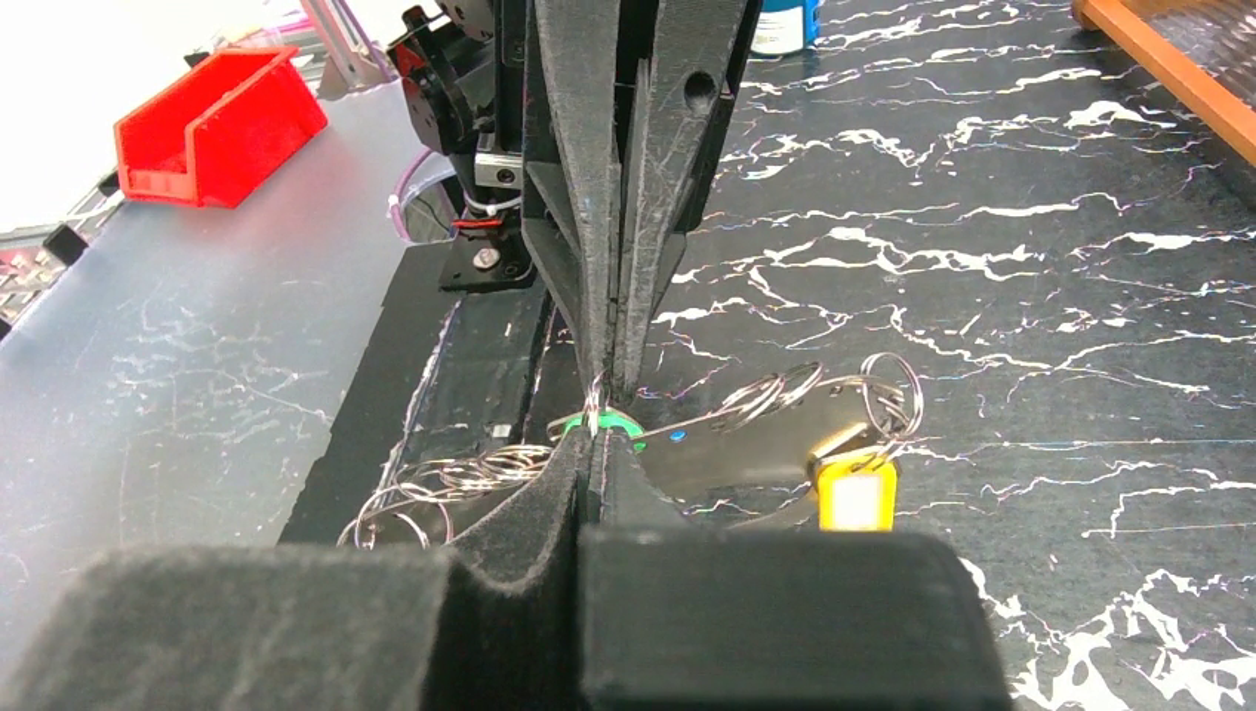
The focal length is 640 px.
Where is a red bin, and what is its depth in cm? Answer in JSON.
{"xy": [215, 132], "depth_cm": 56.2}
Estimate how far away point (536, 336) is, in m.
0.405
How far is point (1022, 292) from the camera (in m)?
0.341
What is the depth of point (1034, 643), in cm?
23.9
